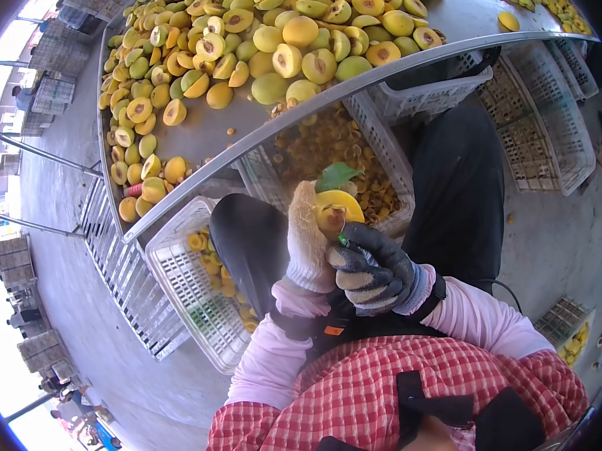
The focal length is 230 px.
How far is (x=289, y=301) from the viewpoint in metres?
0.272

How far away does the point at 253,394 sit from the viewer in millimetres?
242

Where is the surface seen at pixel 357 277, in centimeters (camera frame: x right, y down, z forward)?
(6.0, 5.5, 23.7)

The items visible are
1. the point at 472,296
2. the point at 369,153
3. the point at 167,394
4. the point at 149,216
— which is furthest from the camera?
the point at 167,394

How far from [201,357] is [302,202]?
115.4 cm

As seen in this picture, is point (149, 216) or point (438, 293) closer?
point (438, 293)

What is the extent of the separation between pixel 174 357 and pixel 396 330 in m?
1.343

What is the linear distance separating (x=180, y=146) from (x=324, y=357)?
1.596ft

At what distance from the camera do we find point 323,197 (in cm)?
25.1

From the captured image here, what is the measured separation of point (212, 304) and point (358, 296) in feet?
2.389

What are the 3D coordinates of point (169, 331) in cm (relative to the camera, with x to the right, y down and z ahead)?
(-57.5, 46.8, 81.9)

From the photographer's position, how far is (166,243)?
2.318ft

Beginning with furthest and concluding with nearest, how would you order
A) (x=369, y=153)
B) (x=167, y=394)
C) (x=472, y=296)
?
(x=167, y=394)
(x=369, y=153)
(x=472, y=296)

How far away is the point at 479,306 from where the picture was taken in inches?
9.06

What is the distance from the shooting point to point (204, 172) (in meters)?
0.358

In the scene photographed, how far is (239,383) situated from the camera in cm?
27.0

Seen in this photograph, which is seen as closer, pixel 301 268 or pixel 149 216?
pixel 301 268

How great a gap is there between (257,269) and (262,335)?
0.188 metres

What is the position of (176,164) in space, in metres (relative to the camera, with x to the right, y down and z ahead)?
(-0.253, -0.125, 0.414)

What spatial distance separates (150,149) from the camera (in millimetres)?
441

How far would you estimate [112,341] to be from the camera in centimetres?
133.2

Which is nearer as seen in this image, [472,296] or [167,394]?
[472,296]

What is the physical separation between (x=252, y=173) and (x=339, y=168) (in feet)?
1.145
